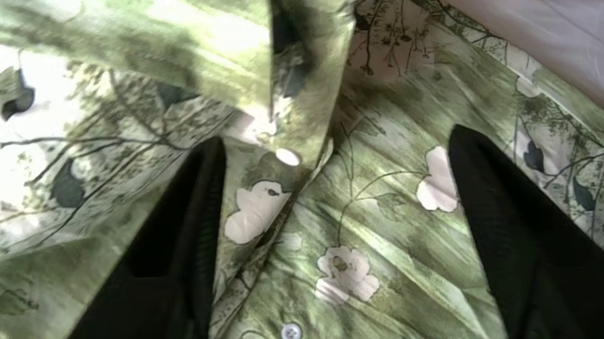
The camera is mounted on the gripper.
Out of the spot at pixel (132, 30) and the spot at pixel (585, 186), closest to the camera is the spot at pixel (132, 30).
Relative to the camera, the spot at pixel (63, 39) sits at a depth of 15.1 centimeters.
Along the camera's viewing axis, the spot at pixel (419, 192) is 30.7 centimeters out.
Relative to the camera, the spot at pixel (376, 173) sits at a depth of 31.2 centimeters.
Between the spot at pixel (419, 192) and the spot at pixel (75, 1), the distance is 24.0 centimeters.
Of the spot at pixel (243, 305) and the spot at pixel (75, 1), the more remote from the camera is the spot at pixel (243, 305).
